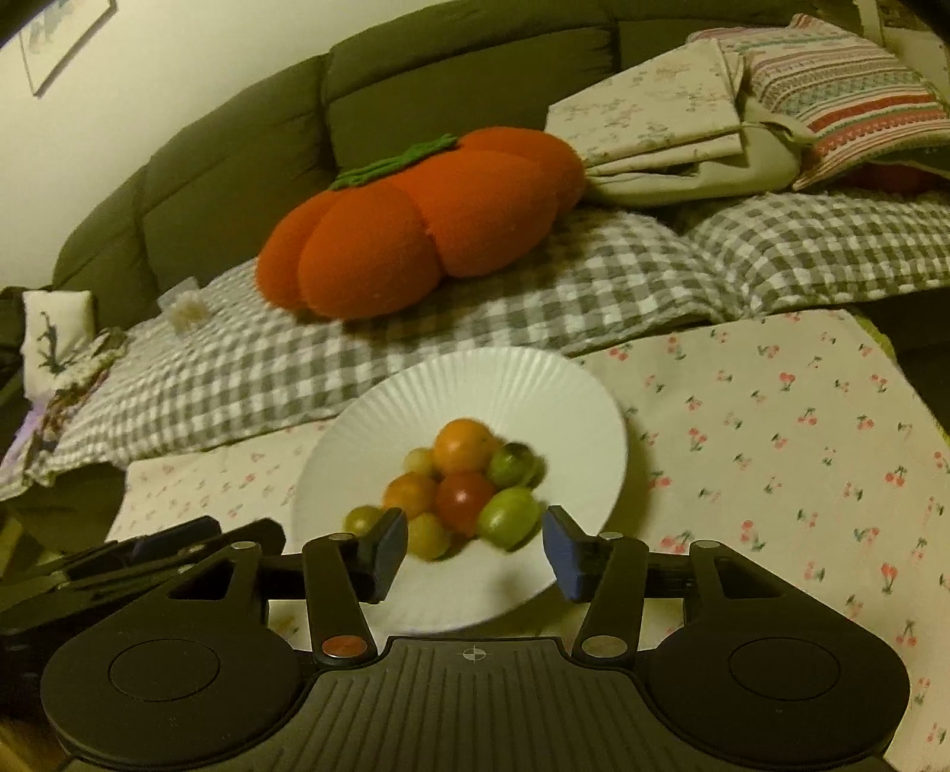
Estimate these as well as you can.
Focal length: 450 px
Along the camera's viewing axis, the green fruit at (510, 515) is 9 inches out.
